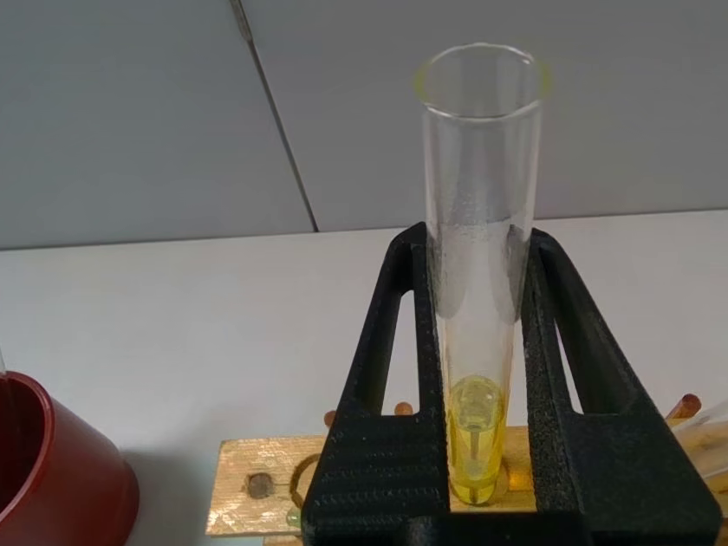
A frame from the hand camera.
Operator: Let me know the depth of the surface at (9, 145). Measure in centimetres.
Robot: 36.8 centimetres
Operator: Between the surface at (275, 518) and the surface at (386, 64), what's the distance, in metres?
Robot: 0.223 metres
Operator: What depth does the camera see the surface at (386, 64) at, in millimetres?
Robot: 297 millimetres
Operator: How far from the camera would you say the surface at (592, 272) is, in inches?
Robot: 13.9 inches
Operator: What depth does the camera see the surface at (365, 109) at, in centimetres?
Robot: 32.1 centimetres
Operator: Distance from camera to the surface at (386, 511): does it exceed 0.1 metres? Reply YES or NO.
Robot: NO
